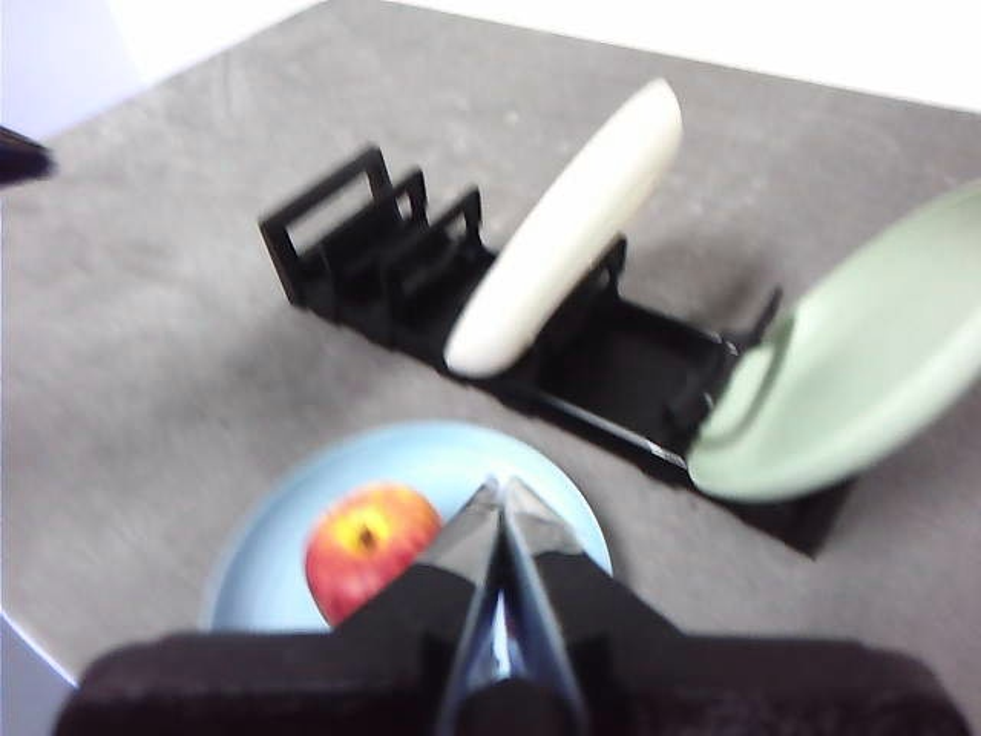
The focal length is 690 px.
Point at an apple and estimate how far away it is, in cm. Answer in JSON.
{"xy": [373, 532], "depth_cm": 31.1}
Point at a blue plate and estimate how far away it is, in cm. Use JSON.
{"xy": [445, 459], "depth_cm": 41.2}
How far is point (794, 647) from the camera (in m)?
0.058
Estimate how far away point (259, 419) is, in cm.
45.9
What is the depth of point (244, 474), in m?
0.429
